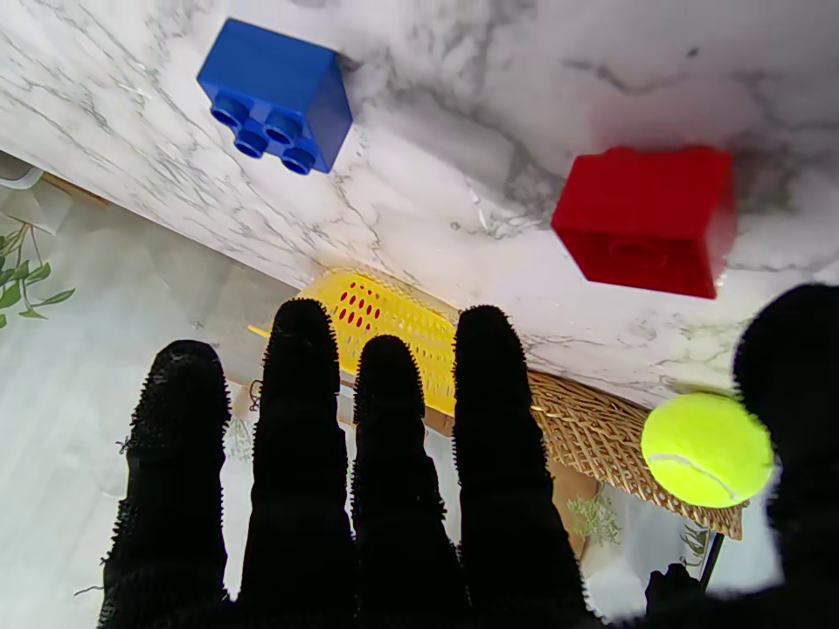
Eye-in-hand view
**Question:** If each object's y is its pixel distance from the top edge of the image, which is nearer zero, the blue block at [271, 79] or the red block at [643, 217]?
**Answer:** The blue block.

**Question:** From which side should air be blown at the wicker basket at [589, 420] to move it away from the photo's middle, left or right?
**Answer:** Left.

